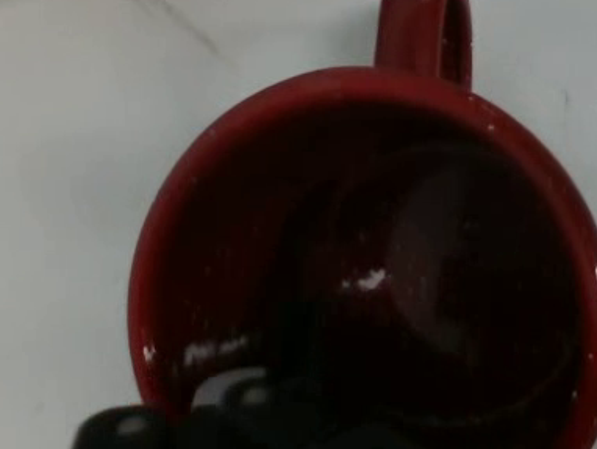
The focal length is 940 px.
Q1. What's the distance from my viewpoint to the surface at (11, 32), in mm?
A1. Estimated at 292 millimetres.

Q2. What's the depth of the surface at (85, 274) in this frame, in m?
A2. 0.285 metres from the camera.

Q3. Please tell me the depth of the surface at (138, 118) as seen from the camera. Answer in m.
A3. 0.278 metres.

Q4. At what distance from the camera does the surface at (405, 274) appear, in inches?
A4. Its depth is about 9.0 inches.

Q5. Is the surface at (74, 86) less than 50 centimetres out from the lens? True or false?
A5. true

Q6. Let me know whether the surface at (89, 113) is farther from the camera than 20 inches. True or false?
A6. false

